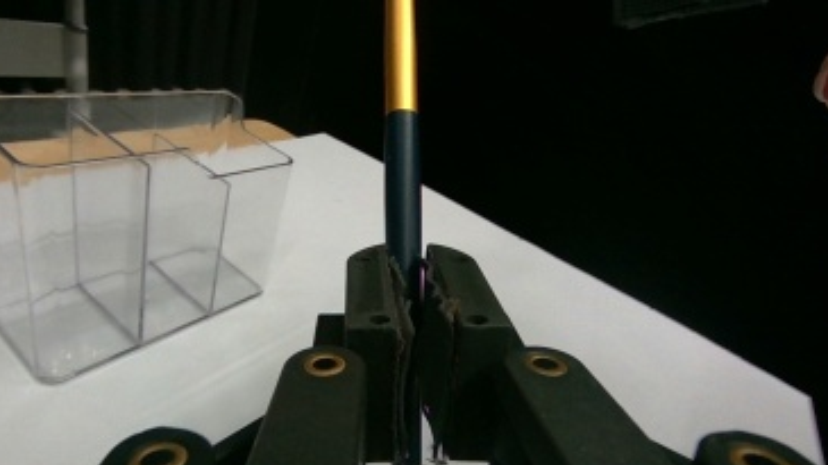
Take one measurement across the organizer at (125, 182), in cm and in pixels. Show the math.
Real span ≈ 11.9 cm
Opposite edges: (120, 95), (126, 353)
Span in the image = sqrt((126 - 120)^2 + (353 - 95)^2) = 258 px
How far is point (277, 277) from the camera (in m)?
0.316
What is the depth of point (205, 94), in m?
0.258
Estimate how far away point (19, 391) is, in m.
0.202
